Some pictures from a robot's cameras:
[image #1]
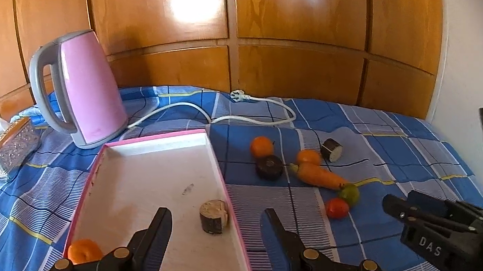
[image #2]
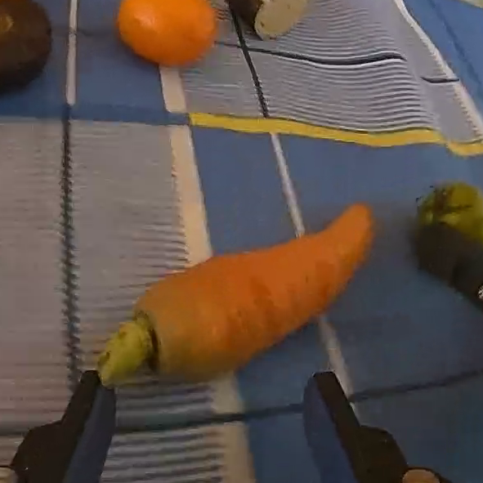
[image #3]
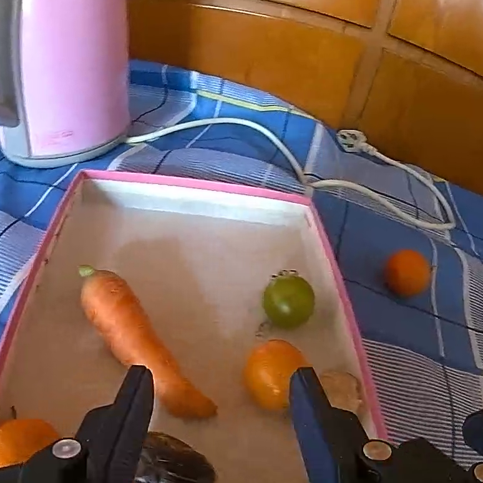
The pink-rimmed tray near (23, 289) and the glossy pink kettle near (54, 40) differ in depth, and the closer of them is the pink-rimmed tray.
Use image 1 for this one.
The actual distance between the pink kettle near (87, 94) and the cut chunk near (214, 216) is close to 33 centimetres.
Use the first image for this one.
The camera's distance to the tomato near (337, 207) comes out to 22 centimetres.
